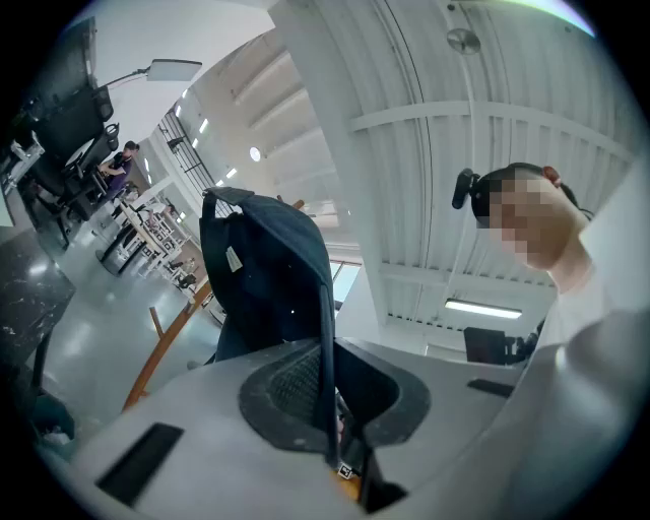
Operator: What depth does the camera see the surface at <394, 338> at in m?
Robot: 3.36
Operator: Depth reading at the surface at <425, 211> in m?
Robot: 1.56
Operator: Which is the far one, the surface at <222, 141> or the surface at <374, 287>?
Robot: surface at <222, 141>
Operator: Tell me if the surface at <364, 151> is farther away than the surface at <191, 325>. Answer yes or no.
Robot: No.
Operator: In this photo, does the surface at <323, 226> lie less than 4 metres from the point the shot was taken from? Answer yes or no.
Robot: No.
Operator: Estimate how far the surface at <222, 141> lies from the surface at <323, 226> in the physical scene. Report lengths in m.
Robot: 5.14
